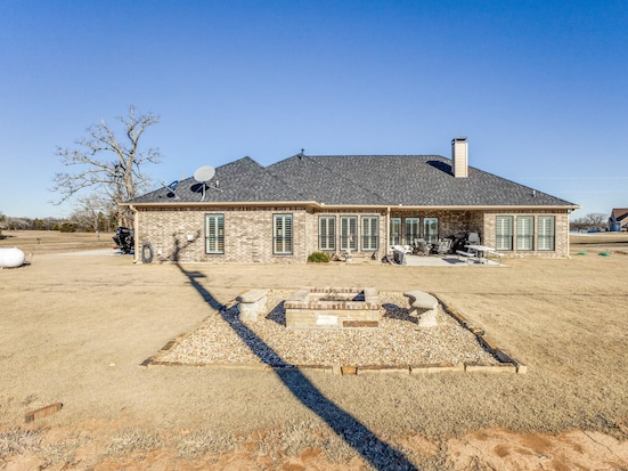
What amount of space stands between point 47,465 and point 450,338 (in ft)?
17.0

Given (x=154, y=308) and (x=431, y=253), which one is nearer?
(x=154, y=308)

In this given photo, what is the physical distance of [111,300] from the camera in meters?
8.72

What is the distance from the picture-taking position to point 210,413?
137 inches

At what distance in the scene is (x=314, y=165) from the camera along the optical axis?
21562 millimetres

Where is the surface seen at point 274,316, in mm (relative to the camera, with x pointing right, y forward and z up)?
(-804, 7265, -1636)

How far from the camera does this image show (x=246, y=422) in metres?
3.33

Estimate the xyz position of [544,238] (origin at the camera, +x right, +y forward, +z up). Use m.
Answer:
(12.11, 18.74, -0.17)

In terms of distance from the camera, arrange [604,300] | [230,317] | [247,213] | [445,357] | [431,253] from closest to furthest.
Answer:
[445,357] → [230,317] → [604,300] → [247,213] → [431,253]

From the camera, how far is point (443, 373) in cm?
438

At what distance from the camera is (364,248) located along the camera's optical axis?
18058 mm

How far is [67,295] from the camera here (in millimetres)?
9281

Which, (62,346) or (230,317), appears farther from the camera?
(230,317)

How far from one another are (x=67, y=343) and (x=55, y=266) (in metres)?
12.7

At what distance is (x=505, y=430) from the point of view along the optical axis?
317 cm

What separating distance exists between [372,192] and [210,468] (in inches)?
708

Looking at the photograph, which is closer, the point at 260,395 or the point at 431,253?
the point at 260,395

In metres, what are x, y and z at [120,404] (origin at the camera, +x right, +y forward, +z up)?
(-1.99, 3.70, -1.73)

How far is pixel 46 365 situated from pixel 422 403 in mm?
4740

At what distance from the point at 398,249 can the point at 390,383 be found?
42.7 feet

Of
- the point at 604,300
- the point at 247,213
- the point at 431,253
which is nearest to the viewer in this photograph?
the point at 604,300

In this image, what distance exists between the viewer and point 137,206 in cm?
1677

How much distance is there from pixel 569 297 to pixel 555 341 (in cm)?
434
